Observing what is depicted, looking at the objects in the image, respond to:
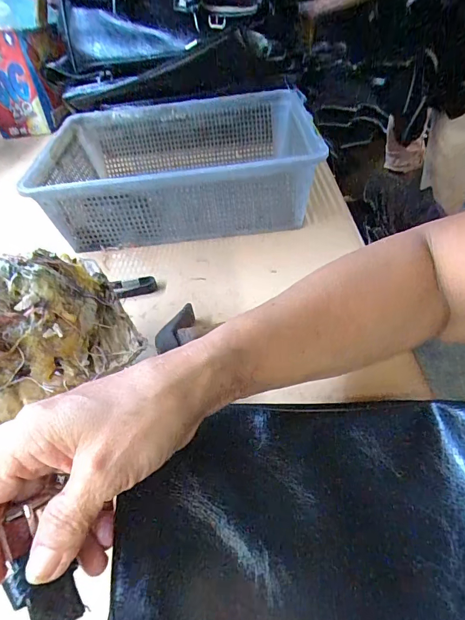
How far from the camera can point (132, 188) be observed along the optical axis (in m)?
0.383

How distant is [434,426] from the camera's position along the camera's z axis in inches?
9.30

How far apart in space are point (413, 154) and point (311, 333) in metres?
1.554

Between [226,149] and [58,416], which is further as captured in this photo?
[226,149]

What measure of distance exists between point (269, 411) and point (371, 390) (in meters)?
0.082

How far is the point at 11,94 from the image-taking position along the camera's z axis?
72.2cm

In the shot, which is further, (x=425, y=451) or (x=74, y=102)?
(x=74, y=102)

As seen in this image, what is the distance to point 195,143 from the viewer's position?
0.558m

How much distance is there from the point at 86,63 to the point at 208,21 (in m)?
0.210

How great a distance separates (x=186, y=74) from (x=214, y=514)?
61.9cm

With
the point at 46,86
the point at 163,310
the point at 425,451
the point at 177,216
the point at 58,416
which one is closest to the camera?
the point at 58,416

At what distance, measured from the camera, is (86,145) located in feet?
1.801

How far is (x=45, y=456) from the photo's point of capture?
16.5cm

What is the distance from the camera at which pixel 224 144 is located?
0.567 meters

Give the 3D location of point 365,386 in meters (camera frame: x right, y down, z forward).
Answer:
(0.094, 0.054, 0.282)

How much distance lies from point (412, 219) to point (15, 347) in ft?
4.431

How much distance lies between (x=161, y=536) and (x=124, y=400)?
8.8 centimetres

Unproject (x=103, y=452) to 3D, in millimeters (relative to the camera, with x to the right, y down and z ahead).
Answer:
(-51, 57, 158)

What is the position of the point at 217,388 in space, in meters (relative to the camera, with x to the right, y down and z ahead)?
(-0.007, 0.037, 0.189)

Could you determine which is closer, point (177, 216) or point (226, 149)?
point (177, 216)

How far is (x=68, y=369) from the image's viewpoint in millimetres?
225

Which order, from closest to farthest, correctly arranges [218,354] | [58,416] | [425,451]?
1. [58,416]
2. [218,354]
3. [425,451]

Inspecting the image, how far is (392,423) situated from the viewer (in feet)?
0.801
